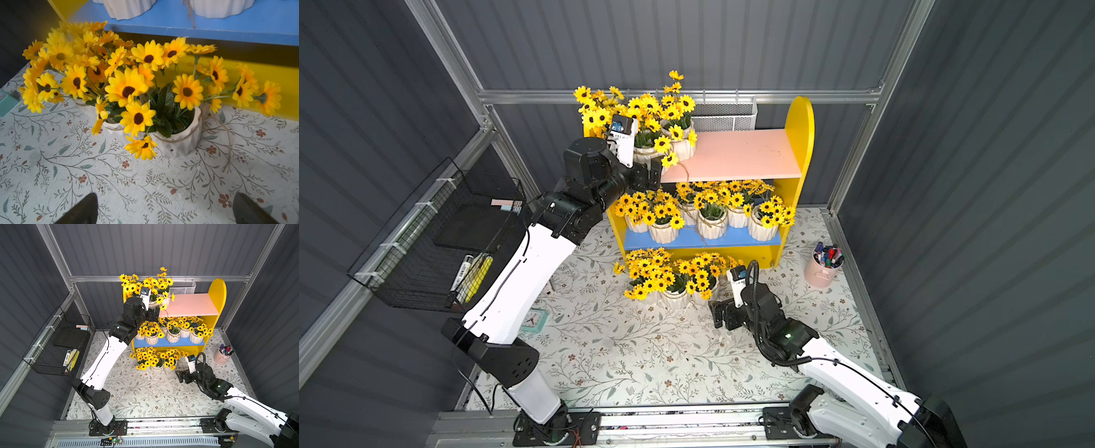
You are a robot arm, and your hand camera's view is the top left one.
Left or right: where is the floor pot at (177, 142) relative to the jaws?

right

What distance along the pointing axis separates the jaws from the floor pot at (177, 142) (centimetres)? No need to be exact. Just the number.

11

